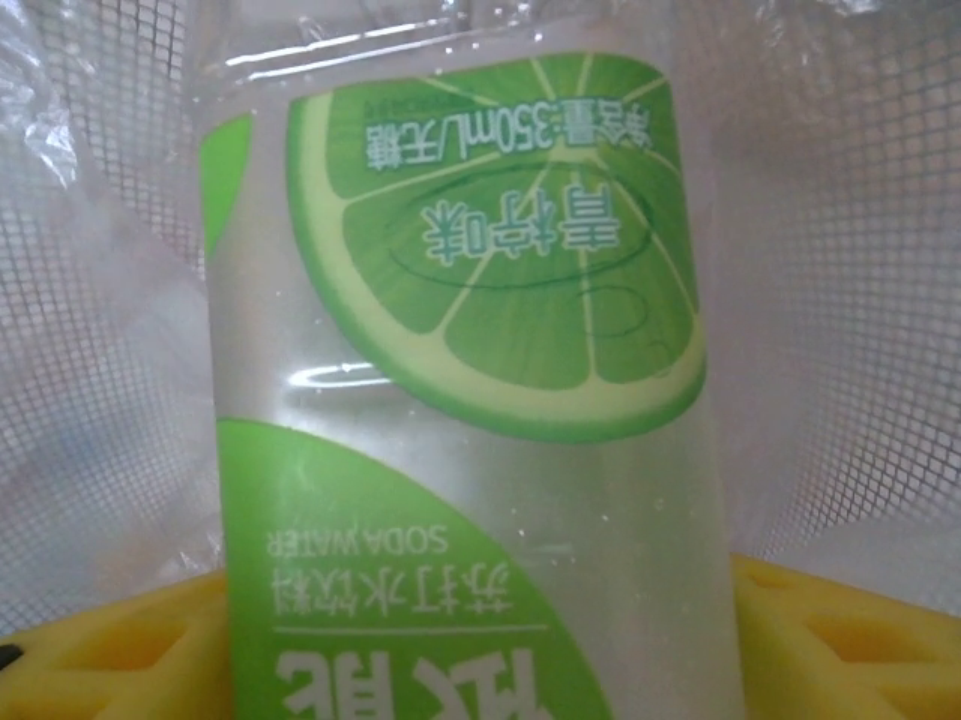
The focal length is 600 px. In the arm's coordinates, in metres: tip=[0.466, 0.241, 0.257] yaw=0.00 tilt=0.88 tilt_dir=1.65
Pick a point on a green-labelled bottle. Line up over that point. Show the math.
Green-labelled bottle: pixel (466, 390)
Going straight down, the gripper lands at: (493, 585)
Error right in the image ≈ 0.002 m
Error up in the image ≈ 0.016 m
Image right, in the arm's axes = (cos(yaw), sin(yaw)) = (cos(0.00), sin(0.00)) = (1.000, 0.000)
Image up, in the arm's axes = (-sin(yaw), cos(yaw)) = (0.000, 1.000)
Move = error right · image right + error up · image up = 0.002 · (1.000, 0.000) + 0.016 · (0.000, 1.000) = (0.002, 0.016) m
Target = tip + move = (0.466, 0.241) + (0.002, 0.016) = (0.468, 0.257) m
Distance to move = √(0.002² + 0.016²) = 0.016 m
Lined up already (within 0.02 m)? 0.016 < 0.02, so yes
